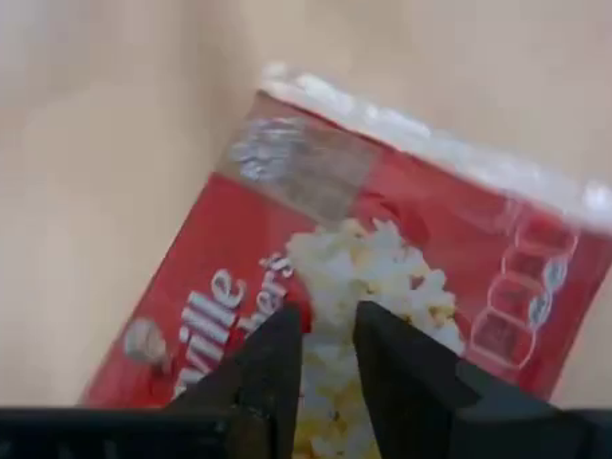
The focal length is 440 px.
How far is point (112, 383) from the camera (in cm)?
12.6
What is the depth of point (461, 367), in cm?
7.0
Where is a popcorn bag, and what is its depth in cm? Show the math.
Position in the image: (356, 208)
Endpoints: (180, 233), (557, 375)
Size in pixels = sqrt((557 - 180)**2 + (375 - 233)**2) = 403 px
Physical size ~ 10.5 cm
Depth = focal length * physical size / size in pixels = 440 * 10.5 / 403 = 11.5 cm
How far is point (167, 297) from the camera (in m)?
0.125
